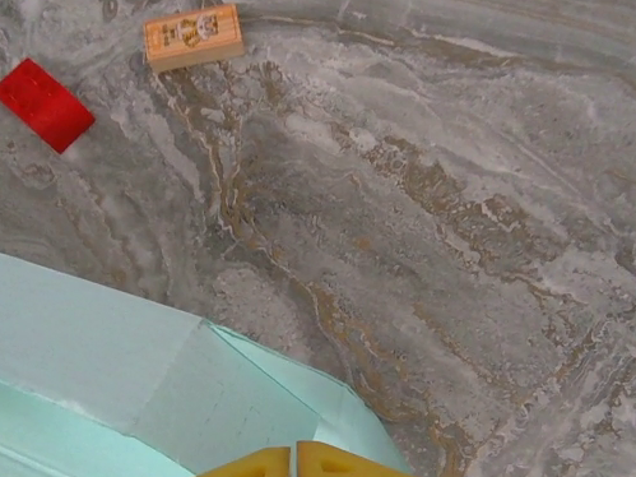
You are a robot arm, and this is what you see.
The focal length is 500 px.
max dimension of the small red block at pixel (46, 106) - 5.4 cm
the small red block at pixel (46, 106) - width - 3.1 cm
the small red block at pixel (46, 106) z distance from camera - 29.8 cm
